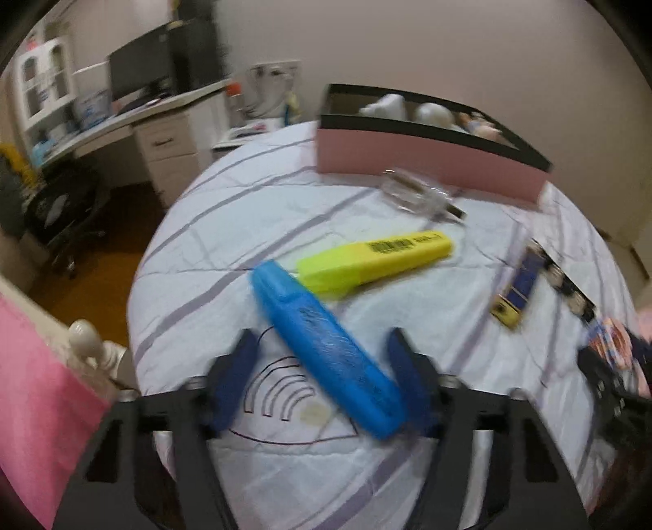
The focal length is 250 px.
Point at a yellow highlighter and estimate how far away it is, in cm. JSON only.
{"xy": [329, 273], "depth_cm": 12.9}
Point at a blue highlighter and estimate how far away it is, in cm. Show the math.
Position in the image: (309, 328)
Opposite edges: (305, 368), (345, 331)
Size in pixels = √((345 − 305)² + (368 − 331)²) = 54 px
Physical size ≈ 2.3 cm
Distance = focal length × physical size / size in pixels = 250 × 2.3 / 54 = 10.6 cm
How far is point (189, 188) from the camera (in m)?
0.215
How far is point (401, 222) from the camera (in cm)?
17.5
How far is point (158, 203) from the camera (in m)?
1.457
